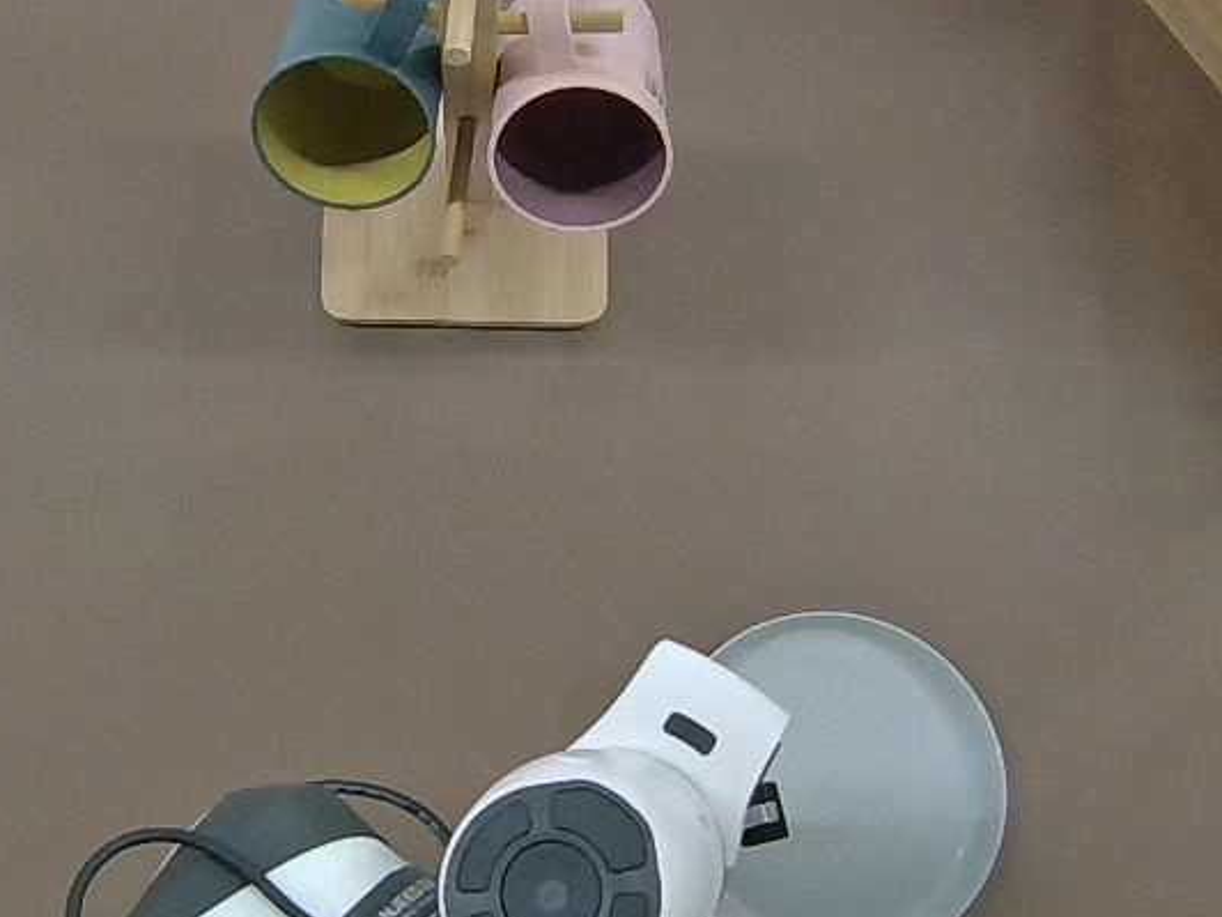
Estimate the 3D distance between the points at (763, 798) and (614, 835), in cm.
26.4
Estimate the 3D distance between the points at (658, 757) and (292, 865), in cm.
15.6
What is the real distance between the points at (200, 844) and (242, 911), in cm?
3.1
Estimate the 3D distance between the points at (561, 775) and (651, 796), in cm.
3.3
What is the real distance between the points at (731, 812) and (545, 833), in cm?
14.8
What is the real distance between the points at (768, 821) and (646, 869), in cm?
26.1
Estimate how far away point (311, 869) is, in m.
0.559
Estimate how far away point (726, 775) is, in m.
0.634
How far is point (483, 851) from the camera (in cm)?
50.4
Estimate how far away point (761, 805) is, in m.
0.746
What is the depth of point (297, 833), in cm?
56.8
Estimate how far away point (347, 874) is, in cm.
56.3
